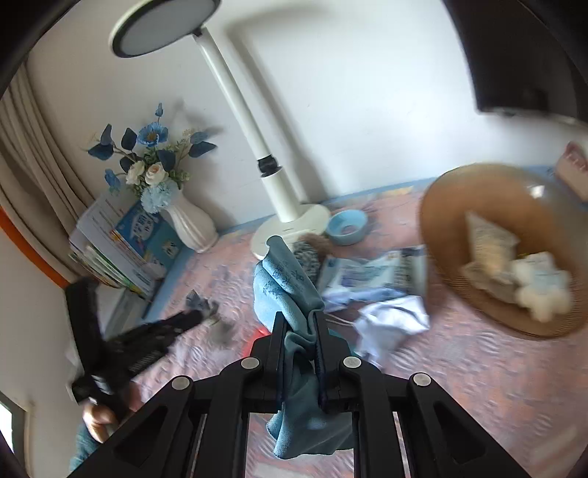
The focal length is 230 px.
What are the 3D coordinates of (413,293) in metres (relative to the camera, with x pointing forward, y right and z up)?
(0.204, 0.118, -0.033)

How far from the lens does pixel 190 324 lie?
0.784 ft

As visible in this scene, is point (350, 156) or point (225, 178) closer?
point (350, 156)

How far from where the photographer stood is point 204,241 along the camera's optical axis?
1.702 feet

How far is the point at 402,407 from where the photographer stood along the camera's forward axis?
0.194 feet

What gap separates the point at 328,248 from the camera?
1.028ft

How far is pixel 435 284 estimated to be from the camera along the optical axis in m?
0.231

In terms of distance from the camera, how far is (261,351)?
3.57 inches

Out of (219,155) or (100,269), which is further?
(100,269)

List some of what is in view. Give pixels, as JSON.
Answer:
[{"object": "basket", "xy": [503, 250]}]

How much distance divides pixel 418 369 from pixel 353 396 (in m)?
0.165

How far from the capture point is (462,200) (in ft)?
0.804

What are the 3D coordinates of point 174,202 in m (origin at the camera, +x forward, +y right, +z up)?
(0.445, -0.272, 0.129)

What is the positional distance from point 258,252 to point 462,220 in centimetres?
33.0

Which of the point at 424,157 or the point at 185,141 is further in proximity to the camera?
the point at 185,141

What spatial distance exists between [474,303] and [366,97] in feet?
1.129

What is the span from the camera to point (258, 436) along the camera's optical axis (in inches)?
7.62

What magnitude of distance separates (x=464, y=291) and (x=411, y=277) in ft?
0.203
